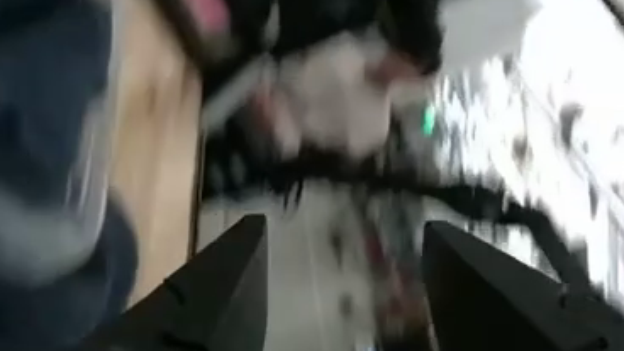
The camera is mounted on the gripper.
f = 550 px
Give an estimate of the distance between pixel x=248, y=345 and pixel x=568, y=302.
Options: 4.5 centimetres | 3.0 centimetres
4.5 centimetres
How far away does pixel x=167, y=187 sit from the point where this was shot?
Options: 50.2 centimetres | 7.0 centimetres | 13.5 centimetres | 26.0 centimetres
50.2 centimetres
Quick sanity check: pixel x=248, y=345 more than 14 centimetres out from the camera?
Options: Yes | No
No
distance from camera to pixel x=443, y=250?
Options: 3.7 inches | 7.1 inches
3.7 inches
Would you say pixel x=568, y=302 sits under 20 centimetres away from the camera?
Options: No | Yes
Yes
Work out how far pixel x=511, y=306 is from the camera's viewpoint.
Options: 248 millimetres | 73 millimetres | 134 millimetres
73 millimetres
